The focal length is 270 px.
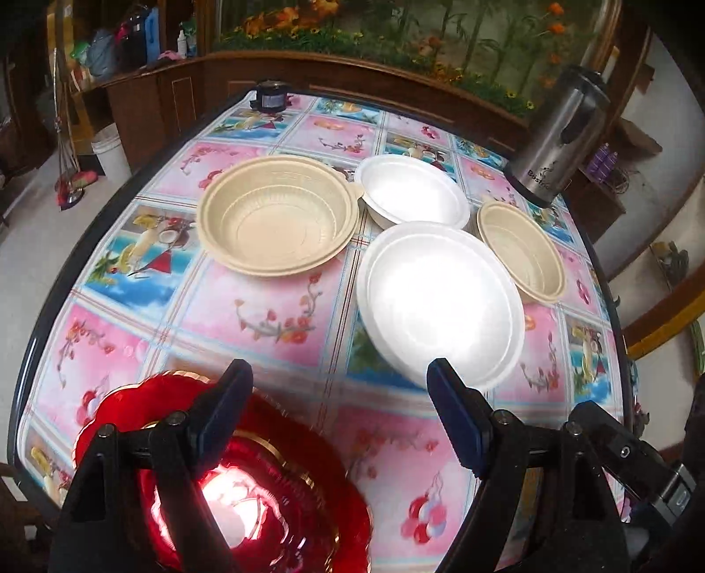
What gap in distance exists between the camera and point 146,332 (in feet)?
0.636

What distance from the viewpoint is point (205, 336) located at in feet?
0.669

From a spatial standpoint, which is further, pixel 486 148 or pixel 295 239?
pixel 486 148

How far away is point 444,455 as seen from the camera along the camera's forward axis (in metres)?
0.181

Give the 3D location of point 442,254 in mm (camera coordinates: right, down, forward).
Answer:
(93, -31, 233)

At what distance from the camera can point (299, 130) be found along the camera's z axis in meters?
0.389

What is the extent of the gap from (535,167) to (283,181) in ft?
1.480

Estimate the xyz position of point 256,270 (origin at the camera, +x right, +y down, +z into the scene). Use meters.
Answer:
(-0.060, -0.014, 0.193)

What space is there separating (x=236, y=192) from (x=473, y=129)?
123.7 cm

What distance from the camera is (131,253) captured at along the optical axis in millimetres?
229

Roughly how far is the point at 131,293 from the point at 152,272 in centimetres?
3.0

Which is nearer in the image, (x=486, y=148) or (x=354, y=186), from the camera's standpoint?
(x=354, y=186)

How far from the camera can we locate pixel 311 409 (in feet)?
0.621

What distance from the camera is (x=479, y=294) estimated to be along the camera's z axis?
0.227 m

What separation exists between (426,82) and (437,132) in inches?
27.58

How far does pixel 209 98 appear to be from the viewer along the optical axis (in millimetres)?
1034

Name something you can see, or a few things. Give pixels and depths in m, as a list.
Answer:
- smaller white bowl (411, 189): 0.317 m
- red plate (247, 499): 0.132 m

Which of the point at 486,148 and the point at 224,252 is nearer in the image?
the point at 224,252
